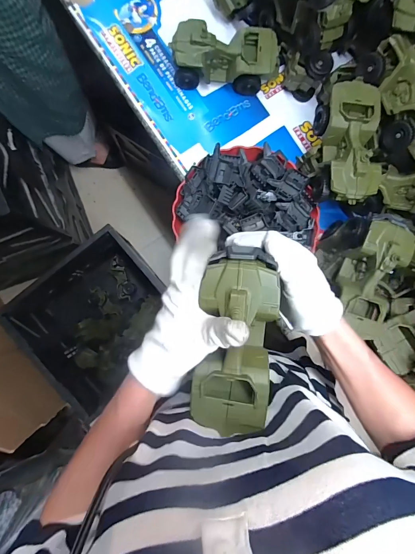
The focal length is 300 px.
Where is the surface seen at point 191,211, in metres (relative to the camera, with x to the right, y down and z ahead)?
(-0.026, -0.111, 0.500)

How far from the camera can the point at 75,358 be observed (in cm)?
106.8

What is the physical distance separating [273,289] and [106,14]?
0.61 metres

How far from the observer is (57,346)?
1051 mm

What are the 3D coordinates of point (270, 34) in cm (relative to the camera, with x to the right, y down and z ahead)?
(10.5, -40.2, 49.3)

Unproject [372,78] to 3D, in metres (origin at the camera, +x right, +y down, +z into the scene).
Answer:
(0.258, -0.311, 0.465)

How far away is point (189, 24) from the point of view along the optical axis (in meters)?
0.48

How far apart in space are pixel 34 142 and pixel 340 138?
2.725 ft

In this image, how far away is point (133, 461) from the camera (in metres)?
0.25

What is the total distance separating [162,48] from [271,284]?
52.6cm

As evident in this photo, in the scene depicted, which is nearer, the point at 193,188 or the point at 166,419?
the point at 166,419

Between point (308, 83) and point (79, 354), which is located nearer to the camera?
point (308, 83)

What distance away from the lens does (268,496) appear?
0.19 m

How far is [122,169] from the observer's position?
1220mm

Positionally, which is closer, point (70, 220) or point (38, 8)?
point (38, 8)

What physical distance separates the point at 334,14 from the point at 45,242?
0.83m

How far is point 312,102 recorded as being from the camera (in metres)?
0.57

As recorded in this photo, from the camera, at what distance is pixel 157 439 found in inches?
10.97

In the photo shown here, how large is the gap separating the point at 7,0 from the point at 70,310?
2.807 ft

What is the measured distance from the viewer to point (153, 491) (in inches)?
8.14

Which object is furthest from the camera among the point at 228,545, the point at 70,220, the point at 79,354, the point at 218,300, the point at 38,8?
the point at 79,354

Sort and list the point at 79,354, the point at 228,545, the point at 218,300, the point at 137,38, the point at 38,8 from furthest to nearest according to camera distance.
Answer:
1. the point at 79,354
2. the point at 38,8
3. the point at 137,38
4. the point at 218,300
5. the point at 228,545

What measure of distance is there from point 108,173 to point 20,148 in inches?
18.61
